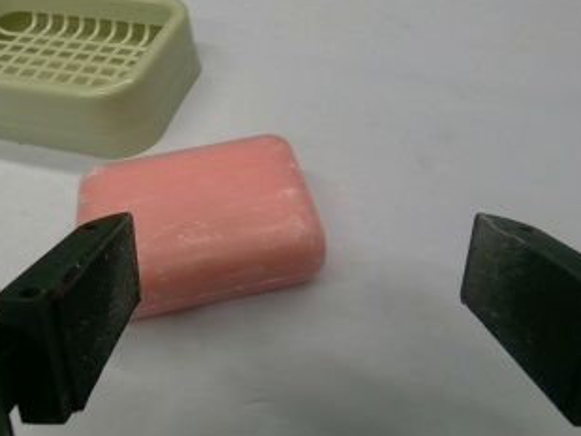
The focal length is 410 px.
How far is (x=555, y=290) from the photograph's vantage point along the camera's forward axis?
0.241 feet

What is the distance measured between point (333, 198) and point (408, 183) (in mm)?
33

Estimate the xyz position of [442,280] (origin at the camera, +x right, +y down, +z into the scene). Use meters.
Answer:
(0.053, 0.022, 0.146)

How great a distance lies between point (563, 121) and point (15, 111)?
0.246 metres

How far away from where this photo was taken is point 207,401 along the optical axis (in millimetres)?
120

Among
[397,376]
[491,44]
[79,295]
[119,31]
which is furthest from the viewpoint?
[491,44]

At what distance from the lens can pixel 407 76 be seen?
0.705 feet

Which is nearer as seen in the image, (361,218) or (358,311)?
(358,311)

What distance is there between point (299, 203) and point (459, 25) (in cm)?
18.6

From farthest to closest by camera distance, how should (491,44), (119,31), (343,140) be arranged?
(491,44) > (119,31) > (343,140)

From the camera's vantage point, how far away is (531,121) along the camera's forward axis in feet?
0.642

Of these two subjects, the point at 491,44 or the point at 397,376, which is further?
the point at 491,44

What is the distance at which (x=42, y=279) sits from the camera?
2.53 inches

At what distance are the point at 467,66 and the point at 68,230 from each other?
0.209 metres

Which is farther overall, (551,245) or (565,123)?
(565,123)

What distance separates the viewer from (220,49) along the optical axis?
0.229m

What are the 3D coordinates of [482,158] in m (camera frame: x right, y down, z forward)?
(0.082, -0.025, 0.181)

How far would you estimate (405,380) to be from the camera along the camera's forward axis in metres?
0.125

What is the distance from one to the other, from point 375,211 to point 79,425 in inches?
4.87

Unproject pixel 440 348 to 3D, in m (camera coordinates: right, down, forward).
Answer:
(0.047, 0.041, 0.132)

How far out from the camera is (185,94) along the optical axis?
204 mm

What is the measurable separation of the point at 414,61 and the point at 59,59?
0.601 feet

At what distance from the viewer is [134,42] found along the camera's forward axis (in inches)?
8.30
